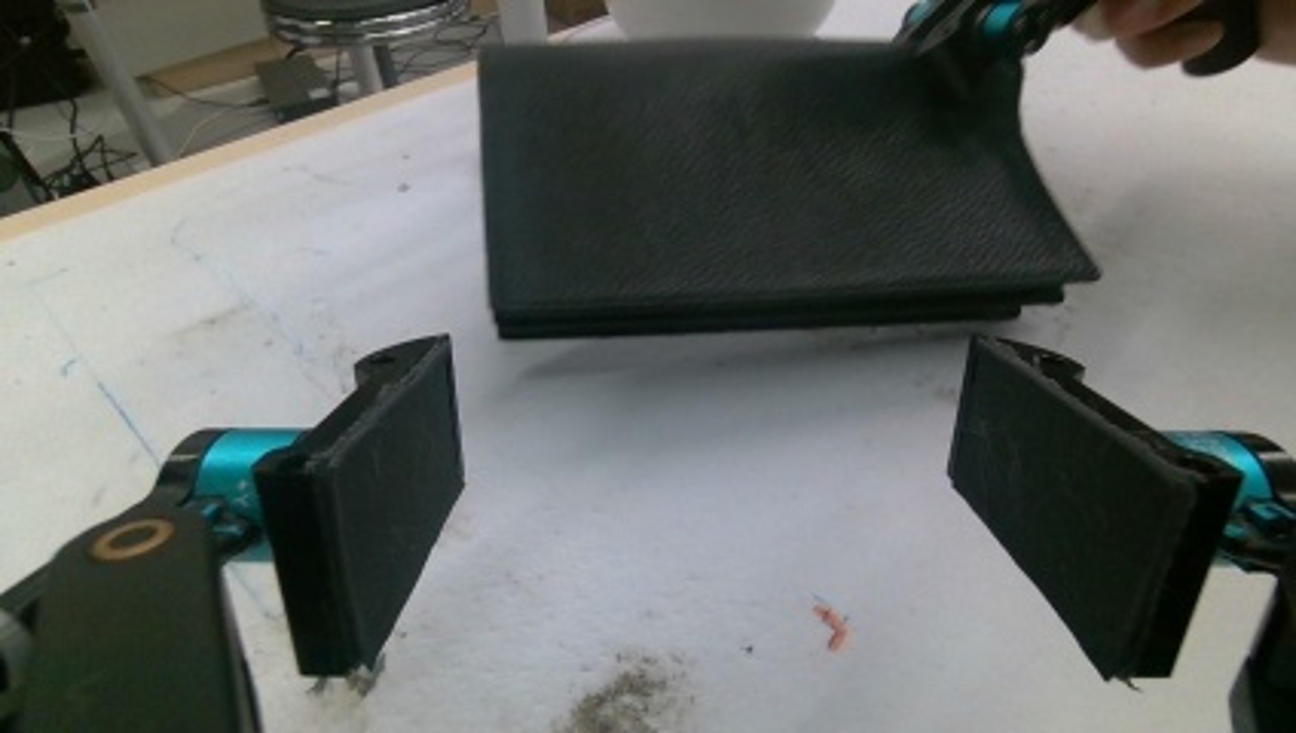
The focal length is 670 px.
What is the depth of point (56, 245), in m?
0.290
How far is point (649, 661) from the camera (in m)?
0.154
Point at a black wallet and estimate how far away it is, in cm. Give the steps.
Location: (744, 184)
Endpoints: (483, 193), (1033, 171)
Apparent size = √((1033 - 483)² + (193 - 171)²) = 550 px
Physical size ≈ 19.1 cm
Depth = focal length × physical size / apparent size = 670 × 19.1 / 550 = 23.3 cm
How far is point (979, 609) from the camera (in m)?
0.162
